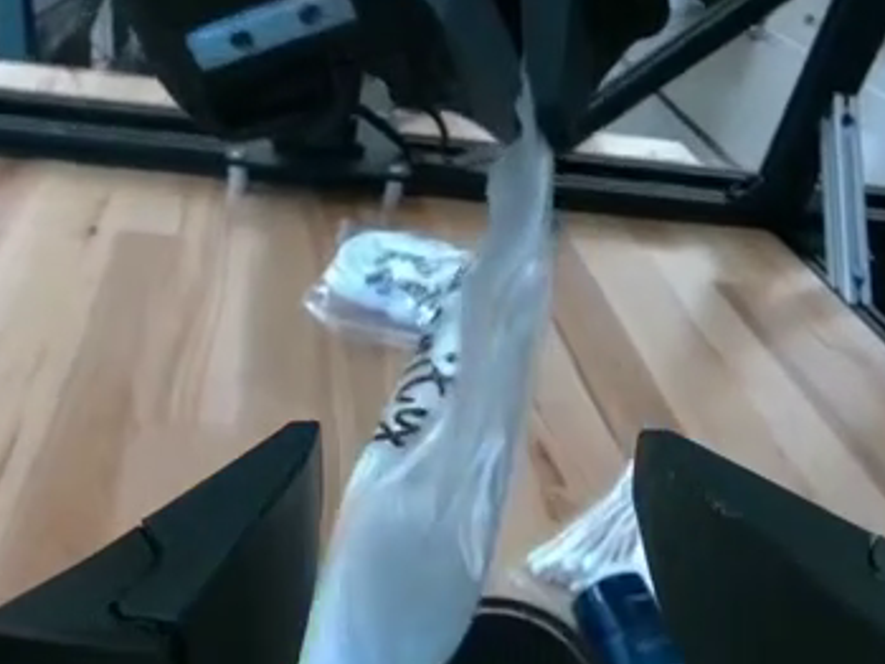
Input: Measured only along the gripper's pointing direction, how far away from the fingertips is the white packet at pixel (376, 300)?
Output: Around 12.9 inches forward.
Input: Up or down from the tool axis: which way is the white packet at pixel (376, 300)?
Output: The gripper should go down.
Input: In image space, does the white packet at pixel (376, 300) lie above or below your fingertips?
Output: The white packet at pixel (376, 300) appears above the fingertips in the image.
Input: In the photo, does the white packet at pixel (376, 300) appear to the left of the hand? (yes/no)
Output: yes
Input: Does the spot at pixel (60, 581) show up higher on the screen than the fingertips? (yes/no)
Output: No.
